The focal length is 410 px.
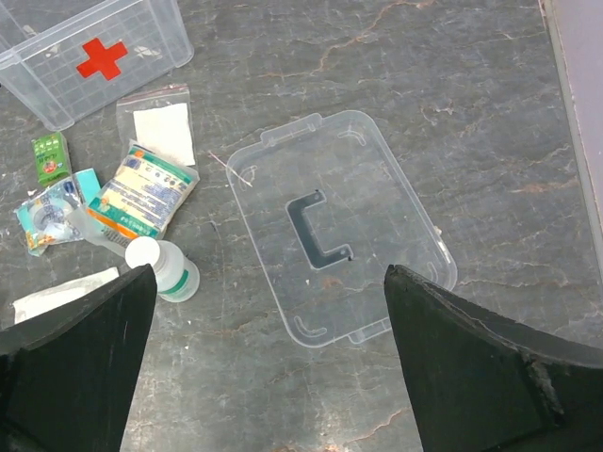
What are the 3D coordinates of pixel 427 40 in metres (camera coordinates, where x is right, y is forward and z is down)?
(0.155, 0.515, -0.229)

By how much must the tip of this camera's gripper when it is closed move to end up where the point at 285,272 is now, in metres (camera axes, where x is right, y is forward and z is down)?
(-0.005, 0.261, 0.030)

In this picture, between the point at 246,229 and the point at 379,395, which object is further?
the point at 246,229

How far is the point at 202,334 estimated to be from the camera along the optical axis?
389mm

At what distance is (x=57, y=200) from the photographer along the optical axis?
42.1cm

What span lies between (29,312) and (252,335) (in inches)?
8.69

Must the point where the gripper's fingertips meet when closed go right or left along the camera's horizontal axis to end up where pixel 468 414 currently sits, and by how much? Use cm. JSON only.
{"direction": "right", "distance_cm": 4.8}

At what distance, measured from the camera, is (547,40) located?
1.689ft

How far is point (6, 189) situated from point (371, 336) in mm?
437

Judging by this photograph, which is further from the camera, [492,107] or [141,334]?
[492,107]

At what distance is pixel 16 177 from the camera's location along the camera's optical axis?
451mm

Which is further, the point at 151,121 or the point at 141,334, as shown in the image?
the point at 151,121

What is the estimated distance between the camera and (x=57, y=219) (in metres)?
0.412

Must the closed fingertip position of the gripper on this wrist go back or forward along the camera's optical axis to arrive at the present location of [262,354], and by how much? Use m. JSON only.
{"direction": "forward", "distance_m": 0.234}

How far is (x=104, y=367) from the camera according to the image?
101mm

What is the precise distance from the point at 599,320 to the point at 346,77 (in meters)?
0.362

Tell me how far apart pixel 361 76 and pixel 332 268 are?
241 millimetres

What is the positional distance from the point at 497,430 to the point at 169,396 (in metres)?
0.353

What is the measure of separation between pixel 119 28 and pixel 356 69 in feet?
0.893

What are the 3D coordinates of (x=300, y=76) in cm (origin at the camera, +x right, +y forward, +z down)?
(-0.3, 49.6, -18.2)

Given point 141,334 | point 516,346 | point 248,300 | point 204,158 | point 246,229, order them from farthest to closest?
point 204,158, point 246,229, point 248,300, point 141,334, point 516,346

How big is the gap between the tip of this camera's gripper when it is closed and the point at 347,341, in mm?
261

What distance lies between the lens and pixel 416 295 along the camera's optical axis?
4.69 inches

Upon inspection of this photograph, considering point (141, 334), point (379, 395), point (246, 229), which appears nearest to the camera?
point (141, 334)

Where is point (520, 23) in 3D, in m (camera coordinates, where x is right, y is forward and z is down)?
(0.272, 0.524, -0.253)

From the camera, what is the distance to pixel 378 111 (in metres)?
0.478

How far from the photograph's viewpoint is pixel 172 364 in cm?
37.9
